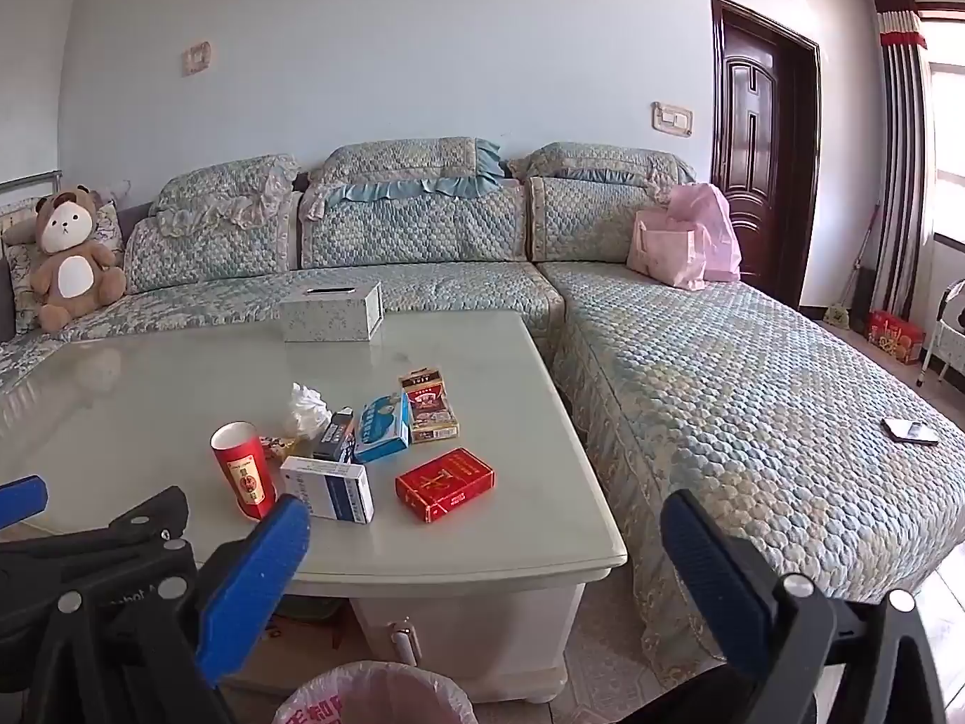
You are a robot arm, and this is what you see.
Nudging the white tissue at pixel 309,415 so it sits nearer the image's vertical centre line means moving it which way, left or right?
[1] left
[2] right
2
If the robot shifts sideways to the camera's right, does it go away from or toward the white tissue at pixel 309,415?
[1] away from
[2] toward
1
